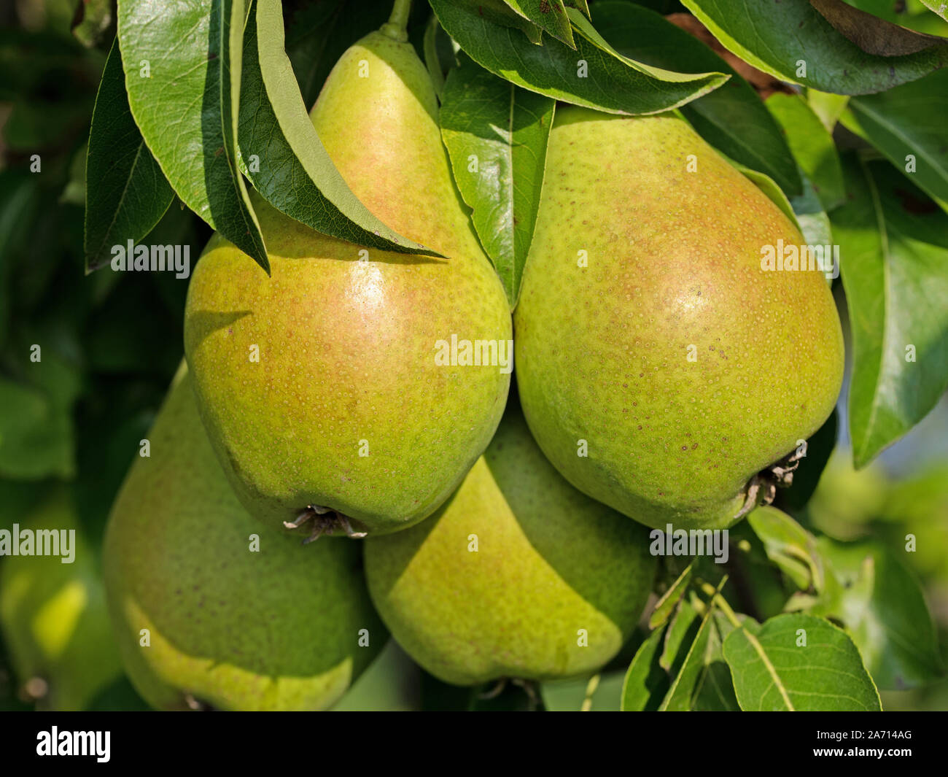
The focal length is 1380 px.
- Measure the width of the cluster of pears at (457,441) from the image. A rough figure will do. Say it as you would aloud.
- one hundred seventy-three millimetres
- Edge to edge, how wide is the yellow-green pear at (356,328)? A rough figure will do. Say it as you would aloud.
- seventy millimetres
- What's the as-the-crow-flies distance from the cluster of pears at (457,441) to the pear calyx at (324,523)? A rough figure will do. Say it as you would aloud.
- thirty-eight millimetres
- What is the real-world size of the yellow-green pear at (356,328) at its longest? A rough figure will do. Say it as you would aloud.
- one hundred six millimetres
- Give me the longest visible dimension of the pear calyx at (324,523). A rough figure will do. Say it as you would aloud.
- nineteen millimetres
